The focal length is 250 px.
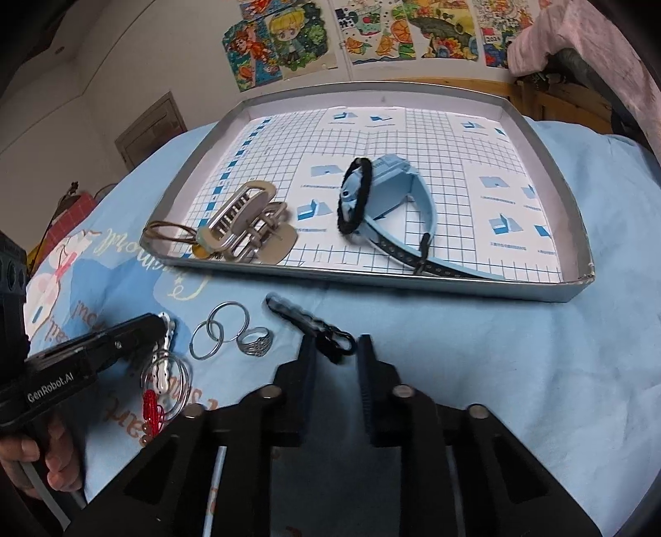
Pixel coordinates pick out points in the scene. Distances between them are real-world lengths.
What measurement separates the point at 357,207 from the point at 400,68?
1.01 meters

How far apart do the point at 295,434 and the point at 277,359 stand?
6.6cm

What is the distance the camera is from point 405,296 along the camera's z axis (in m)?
0.14

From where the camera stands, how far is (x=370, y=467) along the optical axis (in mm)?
85

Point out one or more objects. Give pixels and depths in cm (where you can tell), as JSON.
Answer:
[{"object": "silver ring", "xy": [254, 341]}, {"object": "larger thin ring", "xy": [181, 380]}, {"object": "black clip keychain", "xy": [318, 328], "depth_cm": 12.8}, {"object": "black hair tie", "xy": [354, 202]}, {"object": "blue watch", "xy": [396, 194], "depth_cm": 16.0}, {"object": "grey tray", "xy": [413, 285], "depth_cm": 13.0}]

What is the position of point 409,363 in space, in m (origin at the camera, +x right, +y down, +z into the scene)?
(0.037, 0.040, 0.114)

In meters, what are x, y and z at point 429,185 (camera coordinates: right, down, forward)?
(0.076, -0.074, 0.181)

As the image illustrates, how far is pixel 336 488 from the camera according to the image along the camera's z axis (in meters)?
0.08

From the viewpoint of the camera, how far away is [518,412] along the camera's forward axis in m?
0.08

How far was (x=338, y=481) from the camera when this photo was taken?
3.23 inches

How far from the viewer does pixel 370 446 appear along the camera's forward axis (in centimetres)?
9.2

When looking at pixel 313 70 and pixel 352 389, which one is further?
pixel 313 70

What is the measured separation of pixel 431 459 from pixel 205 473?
63 millimetres

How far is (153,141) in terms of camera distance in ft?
4.19

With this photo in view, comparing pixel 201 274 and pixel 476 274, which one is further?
pixel 201 274

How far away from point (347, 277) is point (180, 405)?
12.3cm

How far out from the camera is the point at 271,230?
6.75 inches

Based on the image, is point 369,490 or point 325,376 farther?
point 325,376
